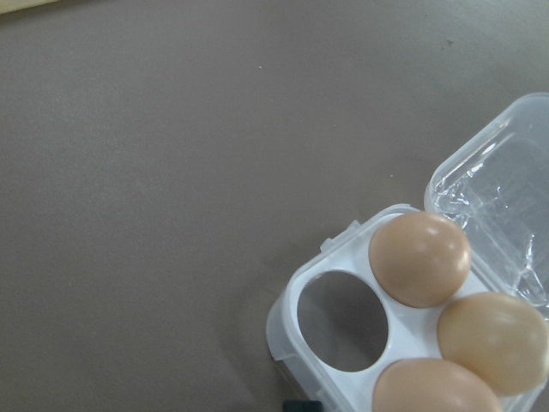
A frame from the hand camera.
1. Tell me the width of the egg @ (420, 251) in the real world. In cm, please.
around 4.1 cm
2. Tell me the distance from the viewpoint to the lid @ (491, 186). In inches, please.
around 11.2 in
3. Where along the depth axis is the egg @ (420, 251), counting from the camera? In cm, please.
around 16.3 cm
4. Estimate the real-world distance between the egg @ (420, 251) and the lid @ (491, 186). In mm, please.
around 158 mm
